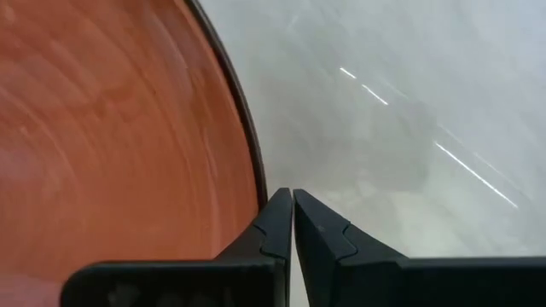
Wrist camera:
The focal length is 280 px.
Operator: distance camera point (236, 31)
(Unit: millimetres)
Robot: 113 millimetres
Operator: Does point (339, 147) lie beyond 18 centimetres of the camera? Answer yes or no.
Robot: no
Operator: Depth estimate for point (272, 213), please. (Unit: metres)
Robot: 0.081 metres
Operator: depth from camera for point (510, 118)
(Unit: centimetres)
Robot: 11.1 centimetres
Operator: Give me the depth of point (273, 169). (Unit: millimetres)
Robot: 128 millimetres
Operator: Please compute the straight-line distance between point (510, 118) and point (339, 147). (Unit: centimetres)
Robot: 6.9 centimetres
